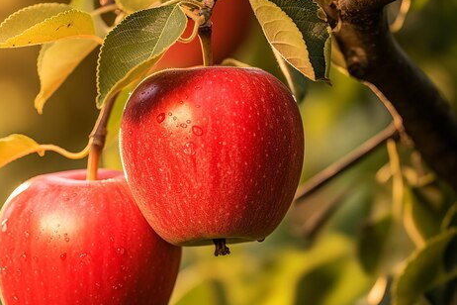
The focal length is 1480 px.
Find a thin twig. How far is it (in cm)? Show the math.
Position in the image: (345, 162)
Edge pixels: (294, 198), (396, 128)
Size in pixels = √((396 - 294)² + (198 - 128)²) = 124 px
Physical size ≈ 6.3 cm
Depth = focal length · physical size / size in pixels = 1480 · 6.3 / 124 = 75.2 cm
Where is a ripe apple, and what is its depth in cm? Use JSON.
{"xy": [79, 264], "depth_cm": 57.3}
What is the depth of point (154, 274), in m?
0.58
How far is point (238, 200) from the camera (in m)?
0.53
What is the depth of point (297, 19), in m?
0.51
